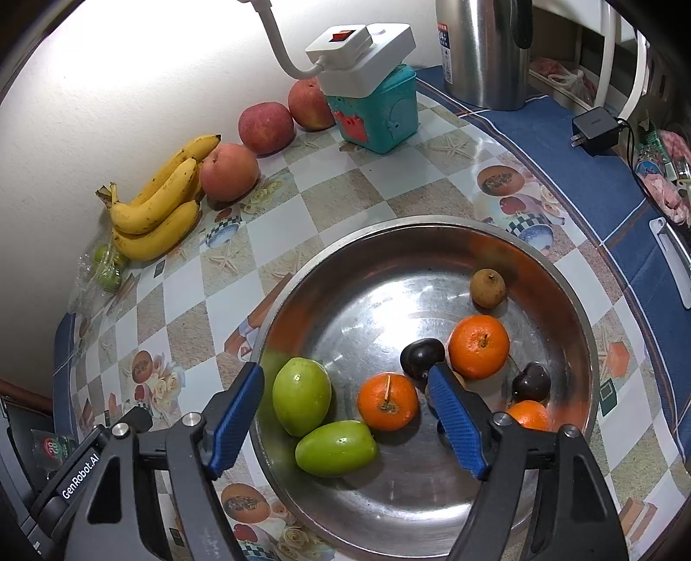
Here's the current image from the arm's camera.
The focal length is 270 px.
The teal box at x=380, y=120 sits deeper in the scene than the surface at x=142, y=456, by 6.0 inches.
From the lens, the wide steel bowl at x=388, y=242 is about 7.1 inches away.
The estimated depth of the surface at x=259, y=291 from the camera is 8.9 inches.
The depth of the surface at x=315, y=333 is 7.5 inches.
